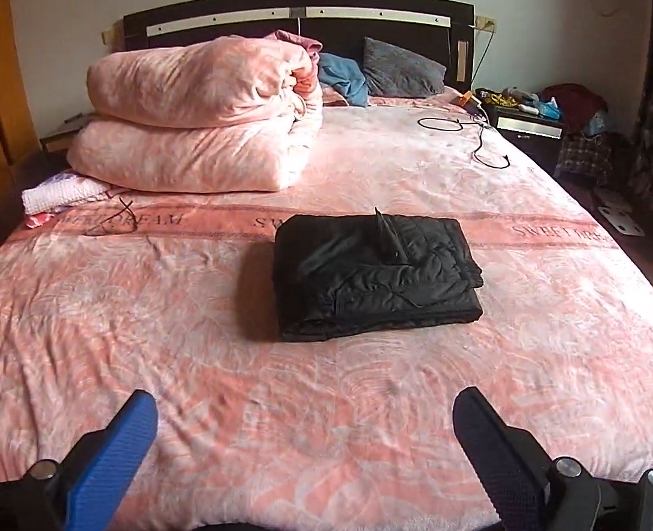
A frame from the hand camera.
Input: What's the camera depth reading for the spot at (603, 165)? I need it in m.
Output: The z-distance from the camera to the spot at (603, 165) is 1.98 m.
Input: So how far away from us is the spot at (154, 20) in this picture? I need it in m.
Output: The spot at (154, 20) lies at roughly 1.57 m from the camera.
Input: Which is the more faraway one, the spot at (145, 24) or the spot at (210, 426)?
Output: Between the spot at (145, 24) and the spot at (210, 426), the object deeper in the scene is the spot at (145, 24).
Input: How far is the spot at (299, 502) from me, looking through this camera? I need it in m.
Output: The distance between the lens and the spot at (299, 502) is 0.34 m.
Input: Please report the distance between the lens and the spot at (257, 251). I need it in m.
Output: Measured from the camera, the spot at (257, 251) is 0.70 m away.
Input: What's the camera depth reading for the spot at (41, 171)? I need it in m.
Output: The spot at (41, 171) lies at roughly 1.86 m from the camera.
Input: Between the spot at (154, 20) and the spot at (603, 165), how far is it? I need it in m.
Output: A straight line from the spot at (603, 165) to the spot at (154, 20) would be 2.98 m long.
